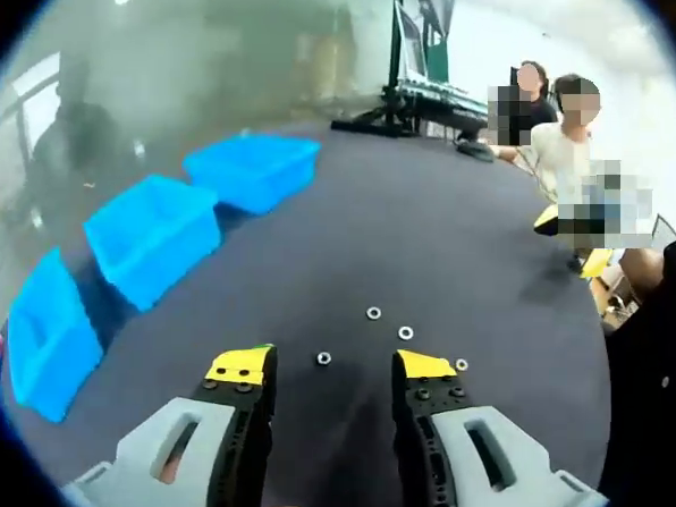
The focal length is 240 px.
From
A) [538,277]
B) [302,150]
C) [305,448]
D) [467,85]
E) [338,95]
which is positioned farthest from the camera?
[467,85]

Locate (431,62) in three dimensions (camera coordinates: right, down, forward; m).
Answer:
(0.522, -1.060, 0.953)

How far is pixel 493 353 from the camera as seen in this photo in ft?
0.445

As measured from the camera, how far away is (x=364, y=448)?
0.097 m

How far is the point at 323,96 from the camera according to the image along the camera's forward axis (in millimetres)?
695

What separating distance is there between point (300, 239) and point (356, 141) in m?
0.359

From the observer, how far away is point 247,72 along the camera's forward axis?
45.5cm

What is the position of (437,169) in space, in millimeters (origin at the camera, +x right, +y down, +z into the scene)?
(175, -147, 381)

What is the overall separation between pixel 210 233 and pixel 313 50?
0.704 meters

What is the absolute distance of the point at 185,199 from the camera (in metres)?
0.206

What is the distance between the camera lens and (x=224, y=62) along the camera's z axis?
1.301 feet

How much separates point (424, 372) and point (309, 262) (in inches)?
5.52

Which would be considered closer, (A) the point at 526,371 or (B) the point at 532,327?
(A) the point at 526,371

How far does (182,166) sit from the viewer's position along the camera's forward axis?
0.395 metres

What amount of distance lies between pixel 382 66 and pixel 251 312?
1042 millimetres

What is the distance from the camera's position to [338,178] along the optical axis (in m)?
0.329

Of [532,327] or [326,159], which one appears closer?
[532,327]

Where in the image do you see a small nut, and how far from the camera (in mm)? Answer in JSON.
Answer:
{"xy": [323, 356], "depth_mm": 140}

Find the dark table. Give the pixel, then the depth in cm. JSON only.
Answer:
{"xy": [445, 247], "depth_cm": 22.2}
